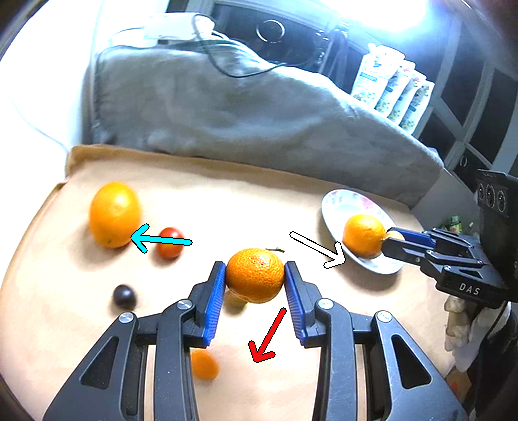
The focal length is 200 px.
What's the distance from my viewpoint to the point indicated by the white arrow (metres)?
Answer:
The camera is 0.265 m from the point indicated by the white arrow.
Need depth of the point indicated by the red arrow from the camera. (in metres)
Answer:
It's about 0.149 m away.
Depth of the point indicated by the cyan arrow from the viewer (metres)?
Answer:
Roughly 0.202 m from the viewpoint.
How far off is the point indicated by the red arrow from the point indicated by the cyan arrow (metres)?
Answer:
Roughly 0.187 m.
